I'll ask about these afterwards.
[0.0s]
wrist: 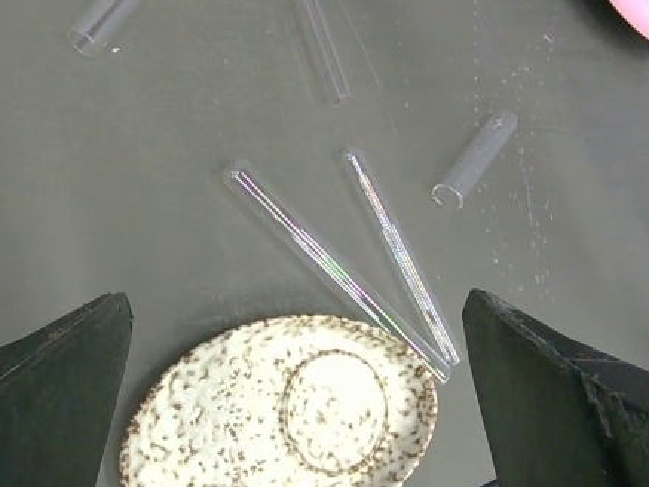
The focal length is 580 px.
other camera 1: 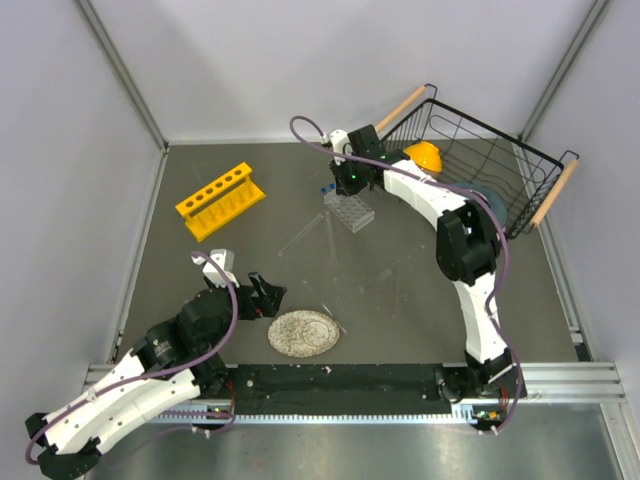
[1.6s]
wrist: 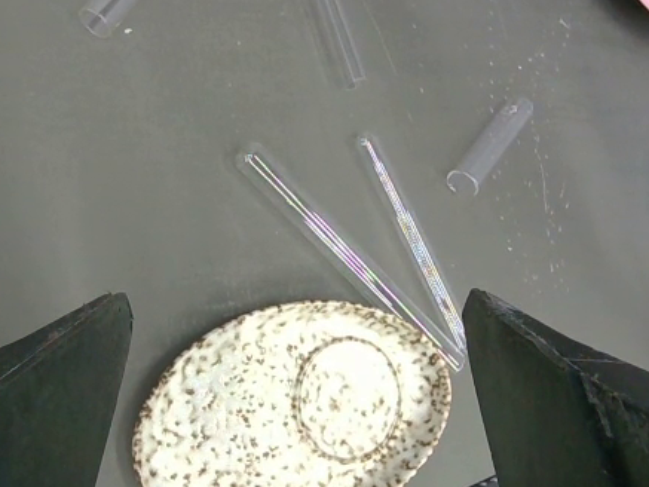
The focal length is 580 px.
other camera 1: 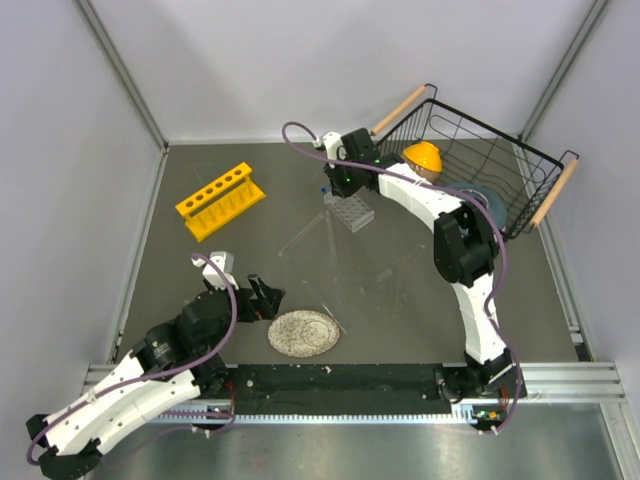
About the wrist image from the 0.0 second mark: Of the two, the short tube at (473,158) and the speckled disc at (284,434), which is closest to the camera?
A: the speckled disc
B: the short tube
A
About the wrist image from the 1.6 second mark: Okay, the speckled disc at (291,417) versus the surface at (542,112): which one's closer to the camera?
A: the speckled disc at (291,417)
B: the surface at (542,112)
A
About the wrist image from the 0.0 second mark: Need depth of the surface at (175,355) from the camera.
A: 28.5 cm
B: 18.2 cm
A
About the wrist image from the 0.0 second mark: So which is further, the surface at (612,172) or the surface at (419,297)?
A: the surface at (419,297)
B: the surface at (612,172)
B
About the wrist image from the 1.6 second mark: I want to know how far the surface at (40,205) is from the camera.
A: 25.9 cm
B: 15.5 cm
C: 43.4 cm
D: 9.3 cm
A
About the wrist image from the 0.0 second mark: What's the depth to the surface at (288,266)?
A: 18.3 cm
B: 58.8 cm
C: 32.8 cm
C
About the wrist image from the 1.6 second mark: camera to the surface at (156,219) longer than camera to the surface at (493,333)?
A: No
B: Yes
B
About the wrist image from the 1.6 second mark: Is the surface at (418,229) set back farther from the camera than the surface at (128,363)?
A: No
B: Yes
B
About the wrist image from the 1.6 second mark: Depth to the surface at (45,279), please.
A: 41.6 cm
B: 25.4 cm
B
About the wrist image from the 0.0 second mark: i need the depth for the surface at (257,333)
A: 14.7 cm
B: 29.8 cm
B
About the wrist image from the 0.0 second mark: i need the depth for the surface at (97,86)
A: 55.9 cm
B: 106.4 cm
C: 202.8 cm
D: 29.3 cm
D
